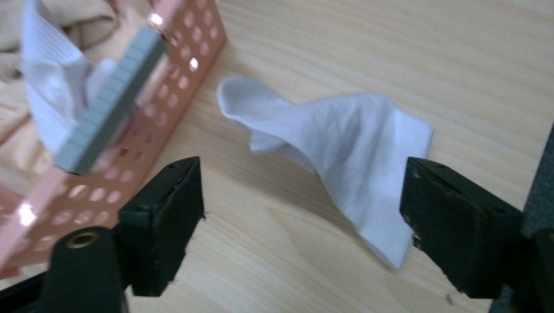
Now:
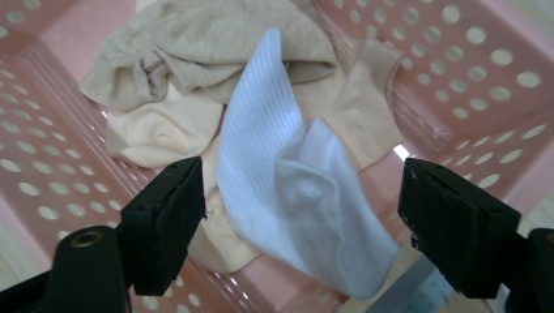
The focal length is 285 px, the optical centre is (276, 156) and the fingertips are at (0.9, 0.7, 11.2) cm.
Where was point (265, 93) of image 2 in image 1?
[43, 44]
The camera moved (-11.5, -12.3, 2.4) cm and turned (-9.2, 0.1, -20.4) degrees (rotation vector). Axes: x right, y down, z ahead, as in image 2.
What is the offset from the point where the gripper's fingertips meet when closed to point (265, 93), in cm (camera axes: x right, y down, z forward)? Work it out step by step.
Match in image 1: (43, 44)
Lens distortion: small
Corrected for the turn = (43, 44) rotated by (9.2, -0.1, 20.4) degrees = (85, -98)
Shift in y = -98 − 93 = -191 px
Pixels from centre = -98 − 156 = -254 px
Depth = (focal length × move down − pixels from centre × move ahead) ÷ shift = (285 × (-12.3) − (-254) × 2.4) ÷ (-191) = (-3505.5 − (-609.6)) ÷ (-191) = -2895.9 ÷ (-191) = 15.2 cm
Right of the camera = (x − centre x) × depth ÷ focal length = (265 − 276) × 15.2 ÷ 285 = -0.6 cm
Down from the camera = (y − centre y) × depth ÷ focal length = (93 − 156) × 15.2 ÷ 285 = -3.4 cm
From the fingertips = (right, down, depth) − fingertips = (-0.6, -3.4, 15.2) − (0.9, 0.7, 11.2) = (-1.5, -4.1, 4.0) cm
Between the fingers? no
